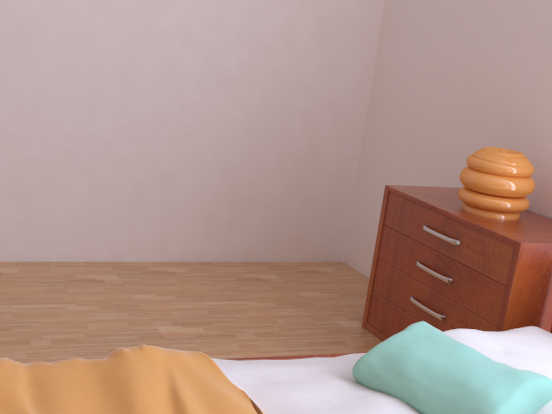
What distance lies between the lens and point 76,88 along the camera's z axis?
3.75m

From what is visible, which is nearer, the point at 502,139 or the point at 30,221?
the point at 502,139

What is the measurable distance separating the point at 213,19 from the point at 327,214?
1.20 meters

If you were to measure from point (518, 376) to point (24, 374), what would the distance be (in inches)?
48.4

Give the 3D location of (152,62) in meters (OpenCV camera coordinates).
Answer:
(-0.57, -0.67, 3.87)

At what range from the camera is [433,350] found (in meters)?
2.27

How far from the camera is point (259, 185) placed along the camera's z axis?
4268 mm

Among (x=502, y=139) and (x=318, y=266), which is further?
(x=318, y=266)

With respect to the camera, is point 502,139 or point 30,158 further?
point 30,158

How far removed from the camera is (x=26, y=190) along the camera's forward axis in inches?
148

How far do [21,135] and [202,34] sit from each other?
96 cm

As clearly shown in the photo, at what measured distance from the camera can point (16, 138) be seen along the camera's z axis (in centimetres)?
370

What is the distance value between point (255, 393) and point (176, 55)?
84.9 inches

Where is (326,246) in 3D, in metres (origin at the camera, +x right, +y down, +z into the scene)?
(0.27, 0.21, 4.53)

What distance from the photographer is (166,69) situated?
3.91m

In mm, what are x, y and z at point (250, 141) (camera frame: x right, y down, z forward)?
(-129, -322, 4185)

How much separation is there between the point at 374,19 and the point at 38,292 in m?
2.13

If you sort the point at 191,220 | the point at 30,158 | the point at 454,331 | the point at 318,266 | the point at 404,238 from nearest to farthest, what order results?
the point at 454,331 → the point at 404,238 → the point at 30,158 → the point at 191,220 → the point at 318,266

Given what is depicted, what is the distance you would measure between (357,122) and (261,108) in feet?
1.79

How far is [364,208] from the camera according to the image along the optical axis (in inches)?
174

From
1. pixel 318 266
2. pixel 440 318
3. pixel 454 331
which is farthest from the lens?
pixel 318 266

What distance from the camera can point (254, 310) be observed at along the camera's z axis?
3652 millimetres

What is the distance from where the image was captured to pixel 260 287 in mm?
3971
